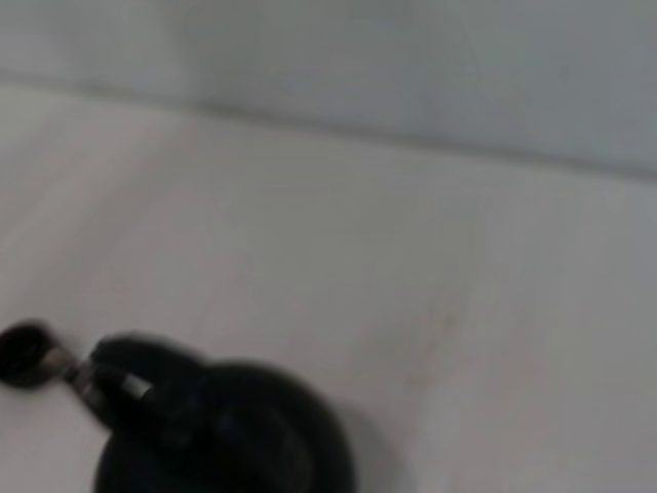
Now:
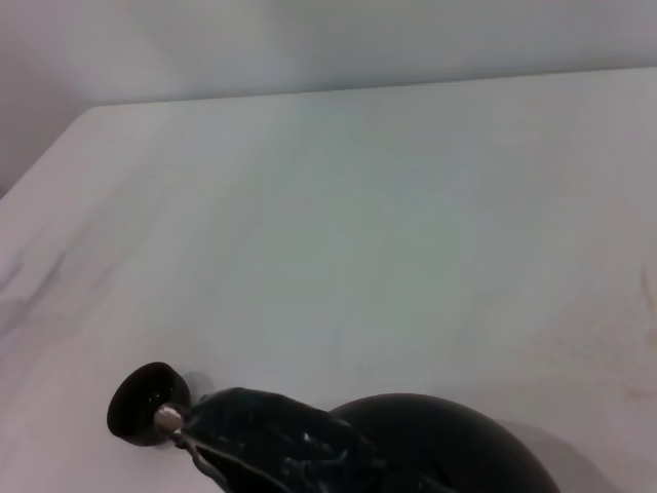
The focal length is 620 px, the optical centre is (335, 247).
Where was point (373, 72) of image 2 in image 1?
[266, 96]
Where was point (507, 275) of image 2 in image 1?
[345, 284]
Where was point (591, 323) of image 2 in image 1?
[397, 326]
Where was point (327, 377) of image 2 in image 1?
[190, 347]
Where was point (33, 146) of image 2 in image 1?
out of view
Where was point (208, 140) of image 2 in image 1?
[105, 123]
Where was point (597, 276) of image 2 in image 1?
[408, 293]
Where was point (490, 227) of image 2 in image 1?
[339, 245]
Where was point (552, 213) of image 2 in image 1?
[386, 241]
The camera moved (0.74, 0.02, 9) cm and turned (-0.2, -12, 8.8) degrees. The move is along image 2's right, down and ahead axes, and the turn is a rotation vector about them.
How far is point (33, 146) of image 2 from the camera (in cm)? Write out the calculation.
Same point in image 1: out of view, so can't triangulate
Estimated depth ≈ 113.2 cm
